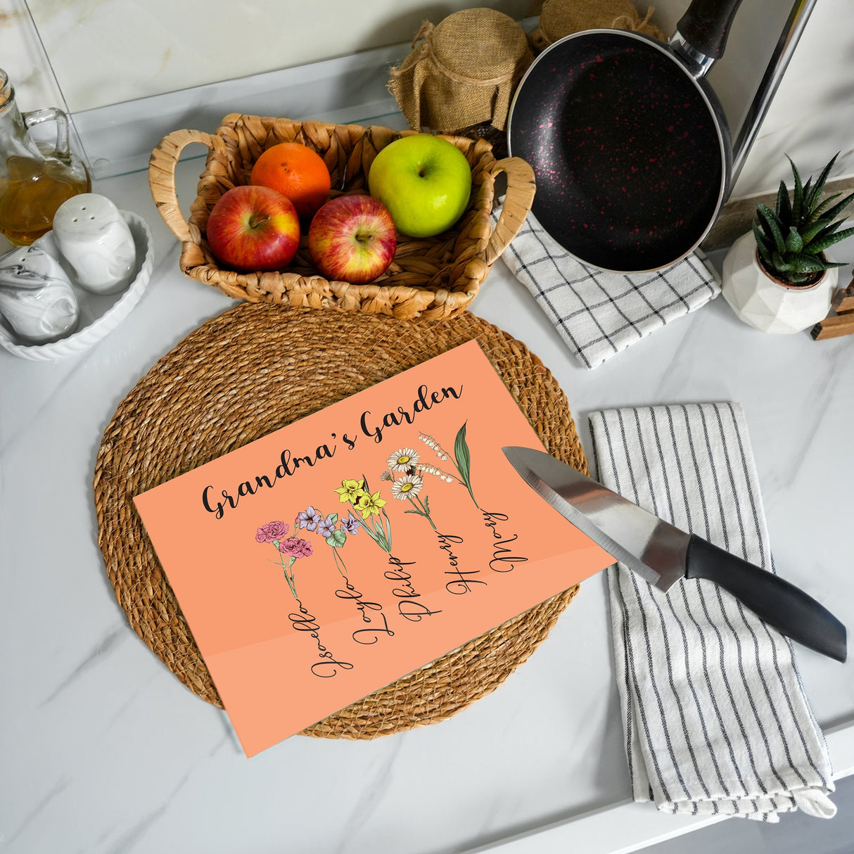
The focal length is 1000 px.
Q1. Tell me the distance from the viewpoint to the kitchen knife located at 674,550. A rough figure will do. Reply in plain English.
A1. I'd say 74 cm.

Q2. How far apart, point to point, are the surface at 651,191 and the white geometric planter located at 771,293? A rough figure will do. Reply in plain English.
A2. It's about 13 cm.

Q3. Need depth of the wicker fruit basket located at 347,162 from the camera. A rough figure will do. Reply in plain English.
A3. I'd estimate 87 cm.

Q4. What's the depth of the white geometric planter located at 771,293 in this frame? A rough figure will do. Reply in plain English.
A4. I'd estimate 83 cm.

